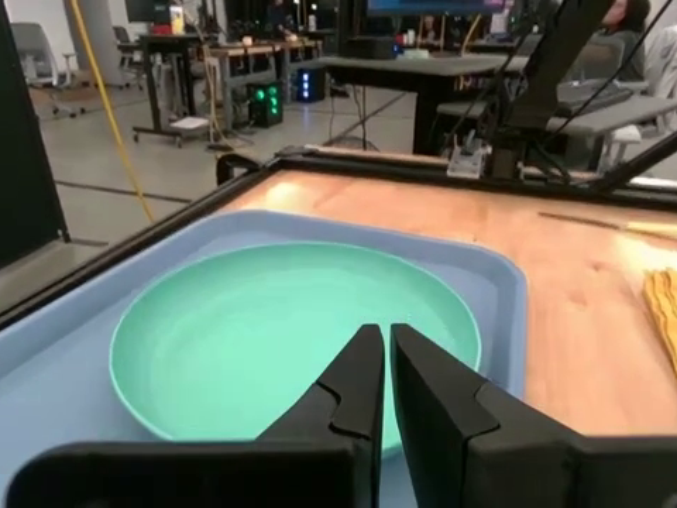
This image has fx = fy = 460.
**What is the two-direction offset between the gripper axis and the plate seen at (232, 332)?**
98 mm left; 129 mm down

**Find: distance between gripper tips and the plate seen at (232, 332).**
287 mm

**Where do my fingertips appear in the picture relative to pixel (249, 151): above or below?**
below

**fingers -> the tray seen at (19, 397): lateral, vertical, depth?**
231 mm left; 140 mm down; 164 mm forward

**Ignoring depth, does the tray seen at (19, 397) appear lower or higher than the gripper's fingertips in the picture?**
lower

